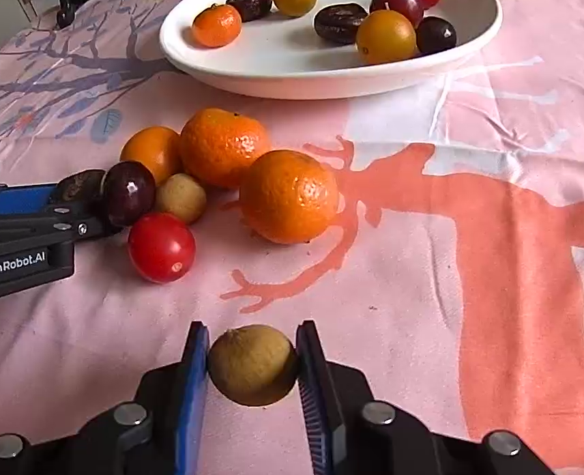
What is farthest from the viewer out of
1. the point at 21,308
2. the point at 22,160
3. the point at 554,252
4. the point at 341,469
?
the point at 22,160

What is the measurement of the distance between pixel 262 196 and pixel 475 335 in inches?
3.88

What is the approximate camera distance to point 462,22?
261 millimetres

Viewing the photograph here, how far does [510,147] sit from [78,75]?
1.209ft

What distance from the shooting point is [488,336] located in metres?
0.14

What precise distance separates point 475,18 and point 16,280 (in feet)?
1.03

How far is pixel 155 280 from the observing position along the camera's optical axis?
0.560 feet

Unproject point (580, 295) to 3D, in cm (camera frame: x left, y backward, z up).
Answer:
(-11.8, -14.1, -2.4)

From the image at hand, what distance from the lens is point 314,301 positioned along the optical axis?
16.5 centimetres

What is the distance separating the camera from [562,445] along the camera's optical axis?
10.9 centimetres

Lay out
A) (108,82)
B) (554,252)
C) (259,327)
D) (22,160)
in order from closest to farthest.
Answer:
(259,327) → (554,252) → (22,160) → (108,82)

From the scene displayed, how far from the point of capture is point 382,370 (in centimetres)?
14.2

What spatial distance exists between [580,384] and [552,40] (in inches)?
10.31

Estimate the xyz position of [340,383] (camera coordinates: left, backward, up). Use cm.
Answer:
(-1.1, -9.2, -3.3)

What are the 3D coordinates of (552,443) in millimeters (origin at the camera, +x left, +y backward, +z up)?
(-91, -111, -70)

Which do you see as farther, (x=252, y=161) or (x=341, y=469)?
(x=252, y=161)

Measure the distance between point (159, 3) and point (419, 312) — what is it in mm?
448

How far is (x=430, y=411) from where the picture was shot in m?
0.13

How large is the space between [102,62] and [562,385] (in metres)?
0.42

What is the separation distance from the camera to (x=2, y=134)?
307 millimetres

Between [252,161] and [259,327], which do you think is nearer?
[259,327]

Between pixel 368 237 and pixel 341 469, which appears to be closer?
pixel 341 469

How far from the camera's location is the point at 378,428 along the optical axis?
0.07 meters
